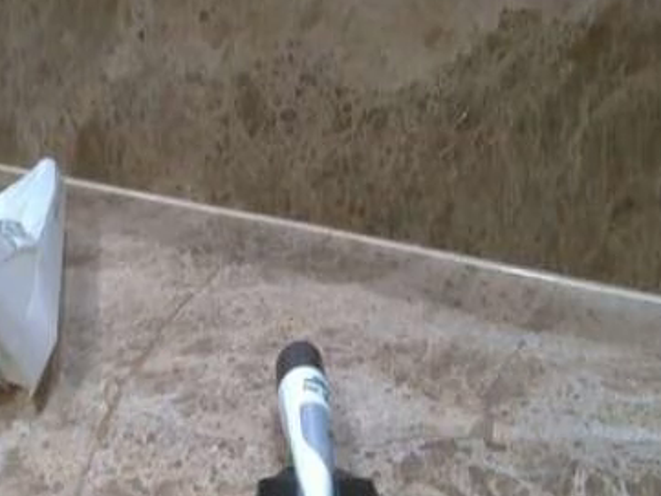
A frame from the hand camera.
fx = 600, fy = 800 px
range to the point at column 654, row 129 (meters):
0.32
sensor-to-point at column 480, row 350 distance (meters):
0.30
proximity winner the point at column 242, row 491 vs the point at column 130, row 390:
point at column 242, row 491
